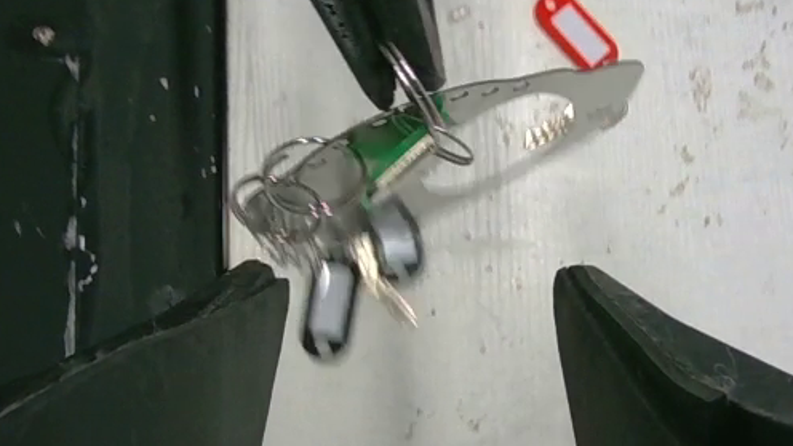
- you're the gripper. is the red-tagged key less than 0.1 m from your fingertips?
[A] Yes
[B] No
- B
